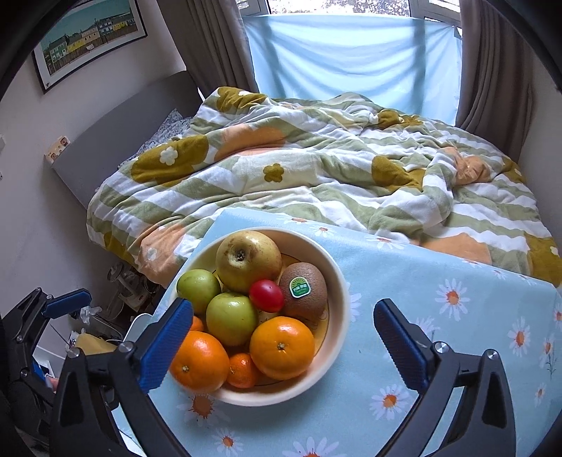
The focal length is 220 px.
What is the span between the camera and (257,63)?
108.8 cm

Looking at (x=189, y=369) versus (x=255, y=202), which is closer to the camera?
(x=189, y=369)

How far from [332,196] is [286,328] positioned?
448 millimetres

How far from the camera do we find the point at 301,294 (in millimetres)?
195

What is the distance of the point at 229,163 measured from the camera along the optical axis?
2.229 ft

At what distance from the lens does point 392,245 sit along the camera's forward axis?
25.8 centimetres

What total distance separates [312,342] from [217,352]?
81 millimetres

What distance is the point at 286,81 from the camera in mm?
1153

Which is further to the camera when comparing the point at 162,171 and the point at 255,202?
the point at 162,171

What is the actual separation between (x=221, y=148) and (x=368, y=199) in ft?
1.765

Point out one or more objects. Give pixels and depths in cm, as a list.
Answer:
- sticker (304,290): 19.7 cm
- yellow apple (248,260): 20.6 cm
- small red tomato (266,295): 19.4 cm
- striped flower quilt (316,165): 61.3 cm
- cream bowl (342,316): 18.3 cm

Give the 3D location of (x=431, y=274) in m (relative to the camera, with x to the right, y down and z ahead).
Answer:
(0.185, 0.042, 0.218)

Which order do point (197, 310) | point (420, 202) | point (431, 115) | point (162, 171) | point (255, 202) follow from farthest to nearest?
1. point (431, 115)
2. point (162, 171)
3. point (255, 202)
4. point (420, 202)
5. point (197, 310)

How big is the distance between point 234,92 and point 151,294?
41.46 inches

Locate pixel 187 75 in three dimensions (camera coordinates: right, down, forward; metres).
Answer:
(-0.652, -1.144, 1.061)

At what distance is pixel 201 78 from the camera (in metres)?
1.091

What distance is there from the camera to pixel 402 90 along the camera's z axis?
89.9cm

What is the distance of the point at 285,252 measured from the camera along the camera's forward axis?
0.834ft
